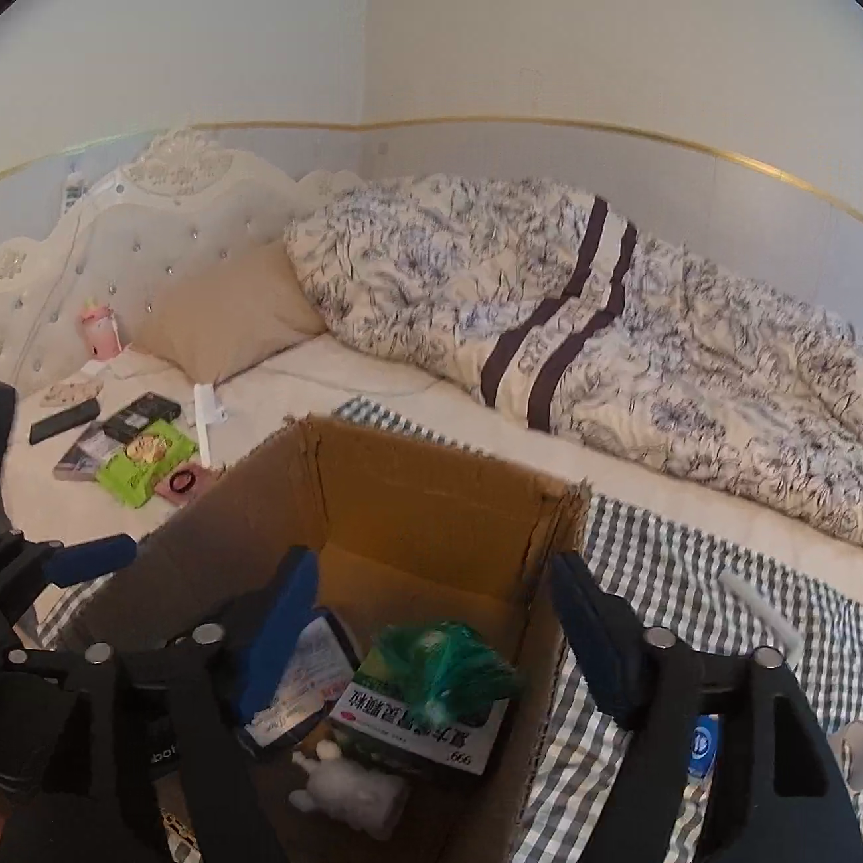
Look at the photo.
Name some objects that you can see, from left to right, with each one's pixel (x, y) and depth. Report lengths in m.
1. pink bottle: [99, 324]; 0.691 m
2. green snack bag: [132, 474]; 0.416 m
3. beige pillow: [216, 325]; 0.703 m
4. brown cardboard box: [403, 530]; 0.335 m
5. green plastic bag: [445, 674]; 0.166 m

